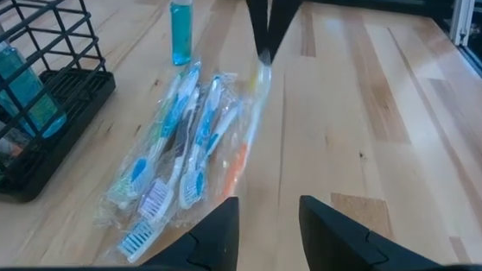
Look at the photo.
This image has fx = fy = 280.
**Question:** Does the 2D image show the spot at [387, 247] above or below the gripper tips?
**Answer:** The spot at [387, 247] appears below the gripper tips in the 2D image.

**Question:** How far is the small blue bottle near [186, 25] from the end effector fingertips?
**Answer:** The small blue bottle near [186, 25] is 10.7 inches away.

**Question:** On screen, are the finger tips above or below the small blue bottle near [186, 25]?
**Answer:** The finger tips appear below the small blue bottle near [186, 25] in the 2D image.

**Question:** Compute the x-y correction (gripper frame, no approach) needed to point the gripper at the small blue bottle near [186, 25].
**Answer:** Aligning the claw with the small blue bottle near [186, 25] in the gripper frame takes 3.1 inches to the left and 3.3 inches up.

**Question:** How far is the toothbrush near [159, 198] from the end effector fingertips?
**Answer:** The toothbrush near [159, 198] is 4.0 inches away.

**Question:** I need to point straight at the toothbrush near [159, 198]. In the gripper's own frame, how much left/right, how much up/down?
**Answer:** To center the toothbrush near [159, 198] on the tool axis, the gripper moves 2.7 inches to the left and 1.4 inches down.

